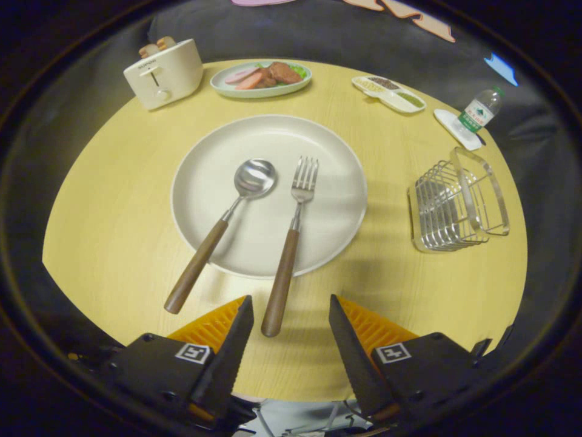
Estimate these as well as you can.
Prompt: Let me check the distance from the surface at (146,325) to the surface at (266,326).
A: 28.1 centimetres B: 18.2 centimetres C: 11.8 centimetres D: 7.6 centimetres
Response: B

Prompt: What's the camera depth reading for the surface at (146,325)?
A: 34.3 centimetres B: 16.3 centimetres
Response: B

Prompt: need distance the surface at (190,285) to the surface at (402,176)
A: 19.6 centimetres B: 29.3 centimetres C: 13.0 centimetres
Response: B

